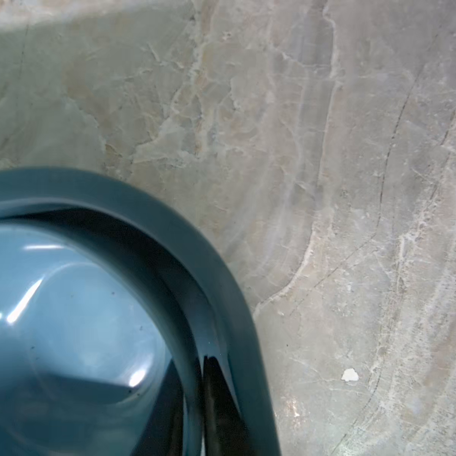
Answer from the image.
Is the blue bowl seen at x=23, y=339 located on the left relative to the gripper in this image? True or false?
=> true
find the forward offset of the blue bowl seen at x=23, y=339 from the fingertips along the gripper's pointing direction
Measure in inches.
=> approximately 1.1 in
